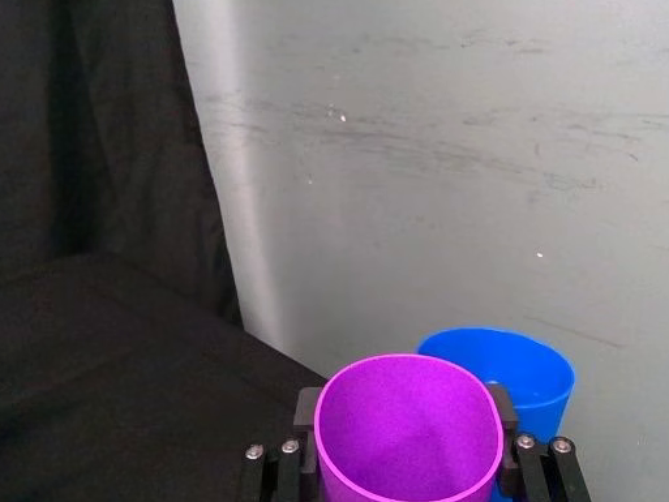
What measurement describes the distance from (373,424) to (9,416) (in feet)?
1.44

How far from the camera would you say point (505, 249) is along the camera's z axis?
0.64 metres

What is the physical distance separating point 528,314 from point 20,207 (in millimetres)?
723

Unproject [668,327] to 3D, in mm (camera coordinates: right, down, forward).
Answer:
(359, 83, 530)

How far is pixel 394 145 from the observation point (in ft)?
2.34

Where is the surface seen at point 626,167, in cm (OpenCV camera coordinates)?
(30.0, -8.6, 50.6)

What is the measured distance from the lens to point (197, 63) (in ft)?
3.16

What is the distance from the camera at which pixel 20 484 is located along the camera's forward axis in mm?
403

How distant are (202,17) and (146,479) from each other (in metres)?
0.79

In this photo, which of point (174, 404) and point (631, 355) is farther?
point (631, 355)

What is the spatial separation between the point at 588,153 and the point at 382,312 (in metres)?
0.43

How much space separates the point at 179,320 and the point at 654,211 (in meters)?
0.53

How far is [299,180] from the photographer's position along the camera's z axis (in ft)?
2.91

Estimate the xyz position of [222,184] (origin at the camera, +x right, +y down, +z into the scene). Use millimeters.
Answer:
(-228, -137, 1064)

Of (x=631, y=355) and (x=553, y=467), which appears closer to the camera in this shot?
(x=553, y=467)

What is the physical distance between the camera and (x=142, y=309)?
64.3 centimetres

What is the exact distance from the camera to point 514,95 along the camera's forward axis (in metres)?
0.57

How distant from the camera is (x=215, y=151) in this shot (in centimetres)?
104.1

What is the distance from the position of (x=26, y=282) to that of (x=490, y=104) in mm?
664

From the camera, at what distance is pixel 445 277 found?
729mm

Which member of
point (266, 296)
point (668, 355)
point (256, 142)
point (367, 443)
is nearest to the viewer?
point (367, 443)

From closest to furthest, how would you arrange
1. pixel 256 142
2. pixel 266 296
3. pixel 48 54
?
pixel 48 54 → pixel 256 142 → pixel 266 296

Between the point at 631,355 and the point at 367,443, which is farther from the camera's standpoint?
the point at 631,355
